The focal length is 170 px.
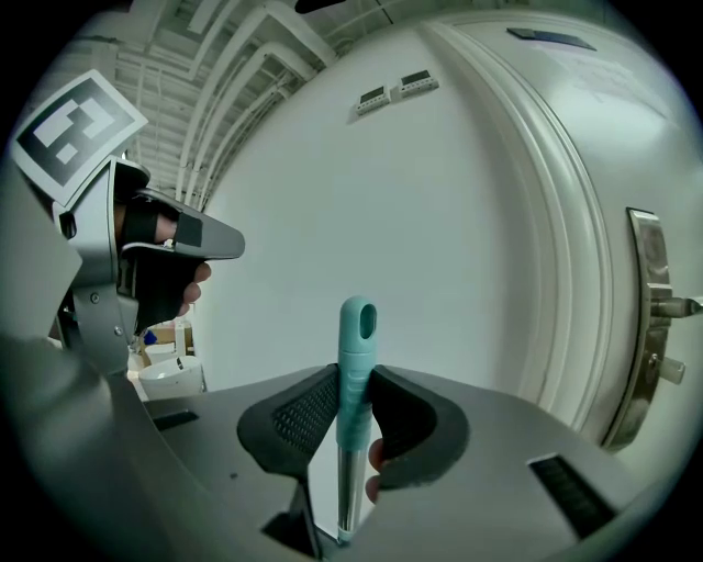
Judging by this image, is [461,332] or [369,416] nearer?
[369,416]

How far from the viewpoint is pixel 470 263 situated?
176mm

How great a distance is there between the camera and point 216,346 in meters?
0.769

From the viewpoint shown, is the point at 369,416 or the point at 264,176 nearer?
the point at 369,416

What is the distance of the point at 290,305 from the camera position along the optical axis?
36.0cm

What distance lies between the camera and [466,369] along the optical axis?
16.4 cm

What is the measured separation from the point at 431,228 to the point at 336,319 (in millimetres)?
205

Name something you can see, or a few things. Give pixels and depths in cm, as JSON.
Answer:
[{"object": "mop handle", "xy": [355, 328], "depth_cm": 9.7}]

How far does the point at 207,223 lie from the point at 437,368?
0.908 ft

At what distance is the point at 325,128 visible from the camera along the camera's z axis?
1.235 ft

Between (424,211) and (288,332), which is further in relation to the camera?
(288,332)

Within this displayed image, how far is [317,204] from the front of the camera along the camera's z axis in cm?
34.1

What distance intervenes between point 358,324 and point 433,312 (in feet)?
0.455

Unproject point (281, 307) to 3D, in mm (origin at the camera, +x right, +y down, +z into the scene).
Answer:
(-174, 65, 380)

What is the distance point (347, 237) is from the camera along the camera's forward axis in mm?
284

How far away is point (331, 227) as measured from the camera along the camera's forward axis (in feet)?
1.017

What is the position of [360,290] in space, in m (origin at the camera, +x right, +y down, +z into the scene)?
(0.011, 0.014, 0.259)

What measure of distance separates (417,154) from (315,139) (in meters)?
0.345
